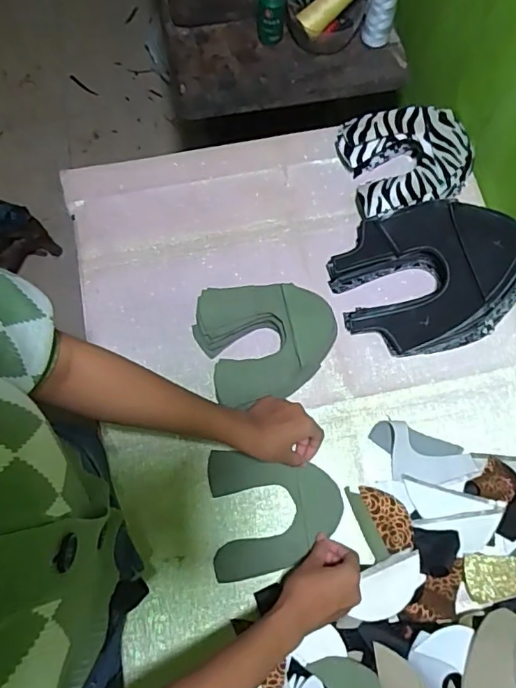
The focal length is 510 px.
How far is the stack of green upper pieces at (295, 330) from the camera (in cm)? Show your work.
Edges: (193, 336), (337, 336)
Physical size ~ 18.9 cm
Apparent size = 337 - 193 = 144 px
Depth = focal length * physical size / apparent size = 510 * 18.9 / 144 = 66.9 cm
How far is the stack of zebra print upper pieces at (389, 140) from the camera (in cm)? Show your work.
Edges: (344, 166), (467, 132)
Physical size ~ 18.5 cm
Apparent size = sqrt((467 - 344)**2 + (166 - 132)**2) = 128 px
Depth = focal length * physical size / apparent size = 510 * 18.5 / 128 = 73.7 cm
